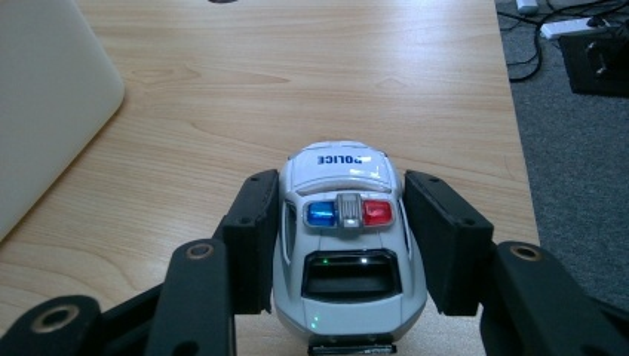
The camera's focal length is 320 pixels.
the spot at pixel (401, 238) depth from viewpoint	8.5 centimetres
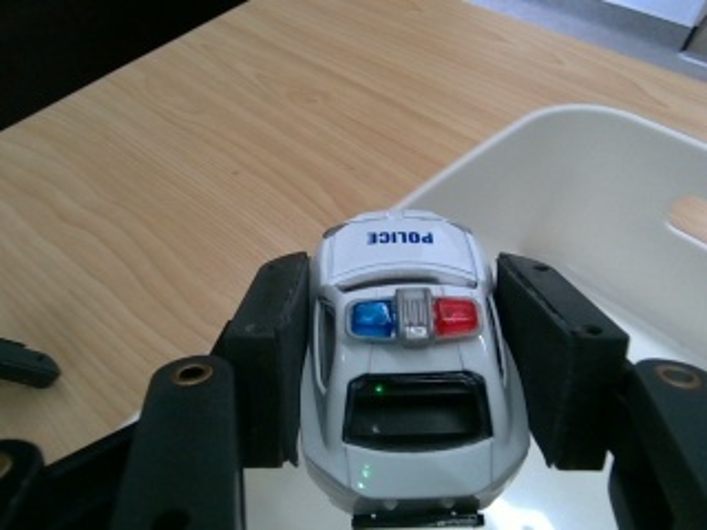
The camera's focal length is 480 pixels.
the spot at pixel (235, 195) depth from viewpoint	31.1 centimetres
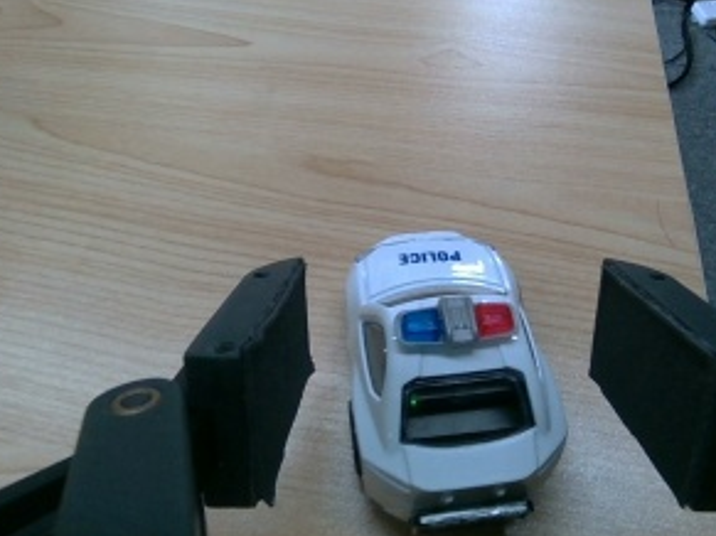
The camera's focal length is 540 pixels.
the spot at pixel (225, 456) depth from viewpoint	7.3 centimetres
